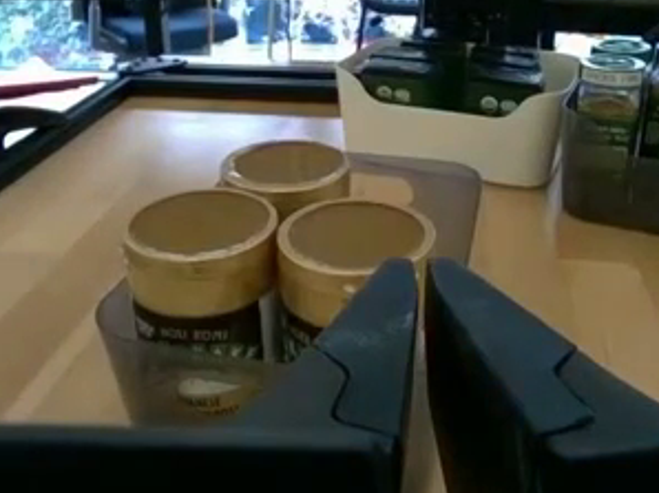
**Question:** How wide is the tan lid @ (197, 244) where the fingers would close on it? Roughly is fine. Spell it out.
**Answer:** two inches

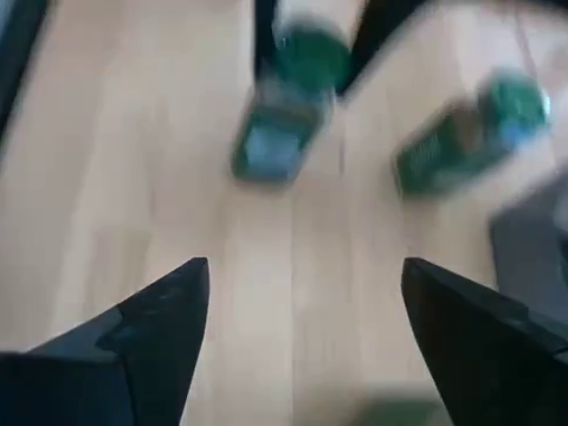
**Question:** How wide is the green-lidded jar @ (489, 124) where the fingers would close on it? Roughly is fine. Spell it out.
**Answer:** two inches

